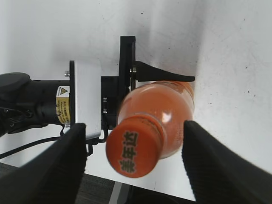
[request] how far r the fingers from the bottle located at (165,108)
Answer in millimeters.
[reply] 35 millimeters away.
